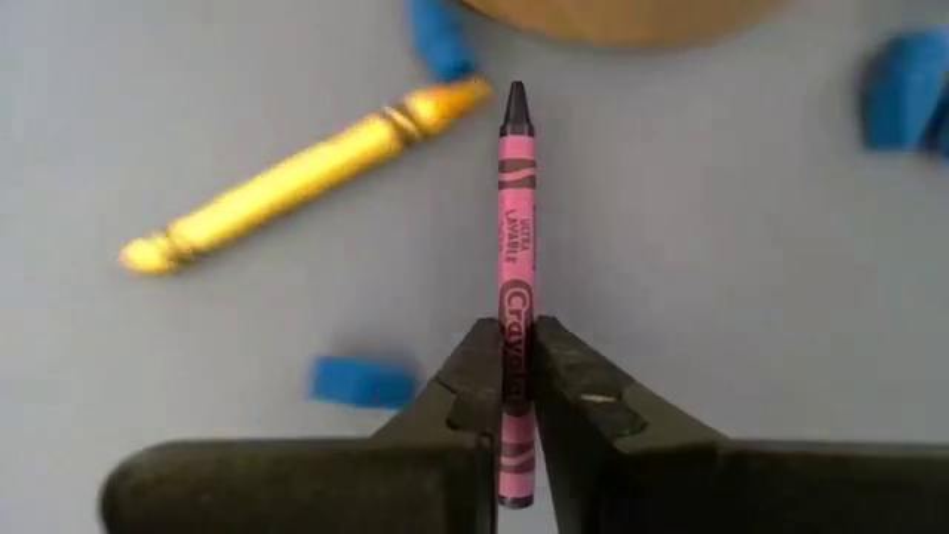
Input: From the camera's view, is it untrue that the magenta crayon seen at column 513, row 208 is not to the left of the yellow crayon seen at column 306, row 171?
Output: no
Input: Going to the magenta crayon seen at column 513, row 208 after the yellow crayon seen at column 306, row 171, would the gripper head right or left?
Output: right
